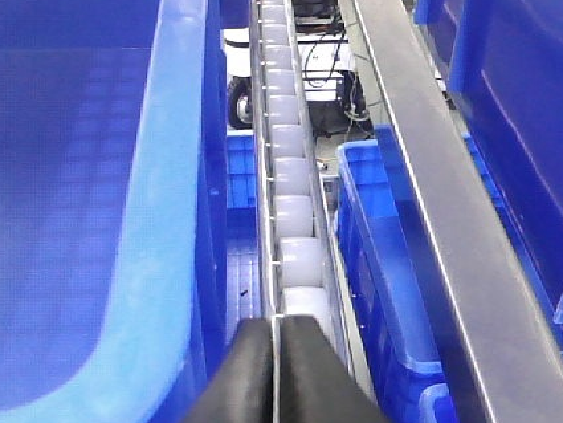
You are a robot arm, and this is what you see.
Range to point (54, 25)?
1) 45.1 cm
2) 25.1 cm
1
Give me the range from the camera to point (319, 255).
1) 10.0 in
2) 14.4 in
2
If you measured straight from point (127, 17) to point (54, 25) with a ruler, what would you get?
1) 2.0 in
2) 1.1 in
1
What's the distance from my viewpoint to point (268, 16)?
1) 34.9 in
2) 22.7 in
2
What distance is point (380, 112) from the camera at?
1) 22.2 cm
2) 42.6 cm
2
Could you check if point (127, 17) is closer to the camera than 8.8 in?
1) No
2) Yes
1
